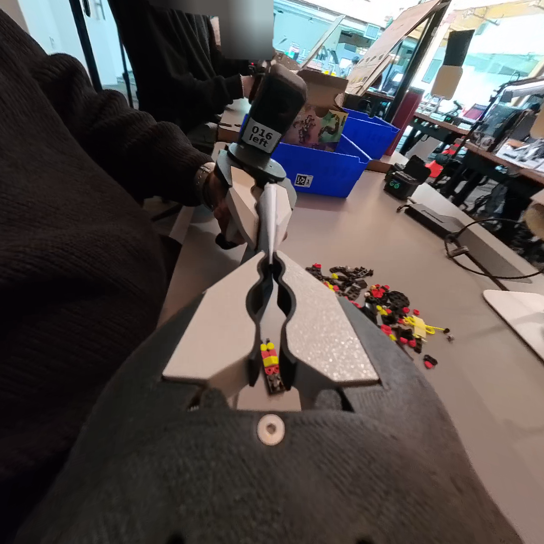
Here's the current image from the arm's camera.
Going straight from the surface at (503,199) to the surface at (152,543) covers 2.460 metres.
The estimated depth of the surface at (425,308) from the camera is 0.353 metres.
Of the surface at (152,543) and the surface at (543,6), the camera is closer to the surface at (152,543).
The surface at (0,277) and the surface at (458,284) differ in depth, and the closer of them is the surface at (0,277).
In this image, the depth of the surface at (114,157) is roughly 0.321 metres.
The distance between the lens and the surface at (503,199) is 1.686 metres.
